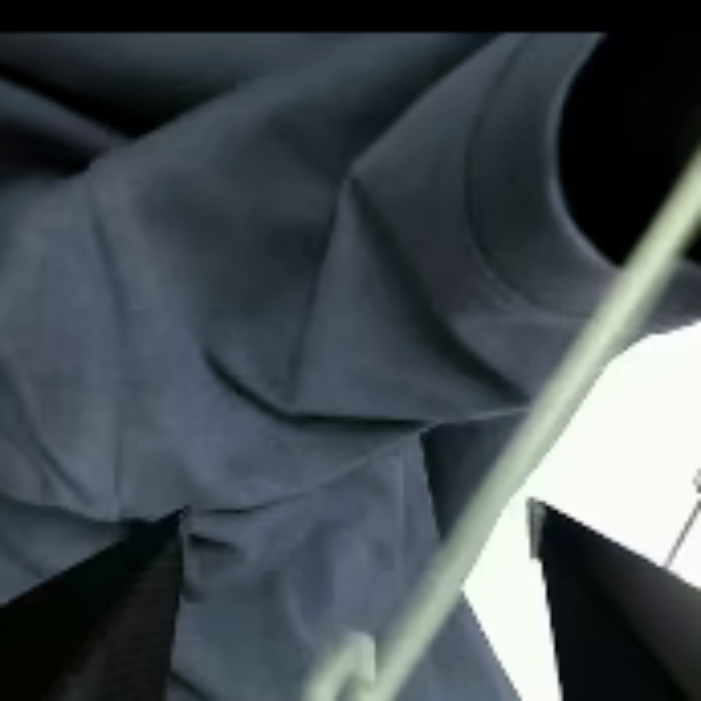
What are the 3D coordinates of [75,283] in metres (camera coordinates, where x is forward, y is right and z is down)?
(0.199, -0.056, -0.014)

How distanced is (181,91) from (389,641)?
5.84 inches

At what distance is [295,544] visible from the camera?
0.790 feet

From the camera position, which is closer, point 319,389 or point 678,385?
point 319,389

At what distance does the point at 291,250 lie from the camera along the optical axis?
8.92 inches

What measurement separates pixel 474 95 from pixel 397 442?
0.296 ft

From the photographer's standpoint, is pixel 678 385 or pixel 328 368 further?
pixel 678 385

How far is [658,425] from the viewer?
0.317 meters

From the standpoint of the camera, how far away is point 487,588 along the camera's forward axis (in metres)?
0.295

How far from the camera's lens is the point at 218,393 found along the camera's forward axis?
22.7 cm

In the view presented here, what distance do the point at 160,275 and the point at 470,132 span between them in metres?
0.071

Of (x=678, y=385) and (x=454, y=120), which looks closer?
(x=454, y=120)

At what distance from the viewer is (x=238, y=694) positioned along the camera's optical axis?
242 mm

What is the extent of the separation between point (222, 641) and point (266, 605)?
14 millimetres

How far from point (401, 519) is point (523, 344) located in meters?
0.061

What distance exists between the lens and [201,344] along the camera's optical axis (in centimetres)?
22.2

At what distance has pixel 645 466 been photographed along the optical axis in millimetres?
316

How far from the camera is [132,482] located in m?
0.214

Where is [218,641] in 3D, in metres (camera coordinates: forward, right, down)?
(0.240, -0.033, 0.072)

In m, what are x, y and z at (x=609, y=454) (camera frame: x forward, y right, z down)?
(0.310, 0.082, 0.033)

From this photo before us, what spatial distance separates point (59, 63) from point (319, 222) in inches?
2.57
